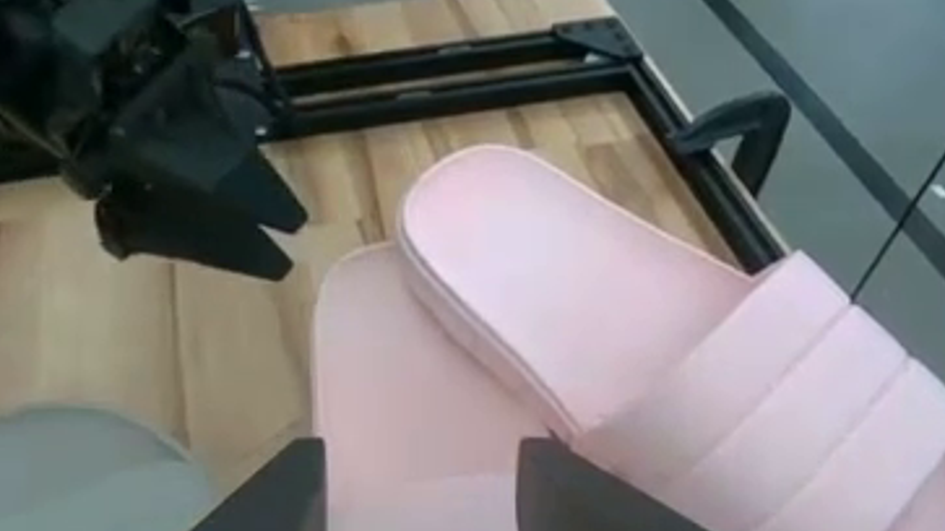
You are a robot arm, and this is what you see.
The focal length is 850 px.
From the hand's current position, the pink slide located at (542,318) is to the right.
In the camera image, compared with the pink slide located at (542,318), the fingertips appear lower.
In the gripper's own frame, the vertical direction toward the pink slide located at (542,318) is down.
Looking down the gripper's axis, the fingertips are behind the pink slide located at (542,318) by 182 mm.
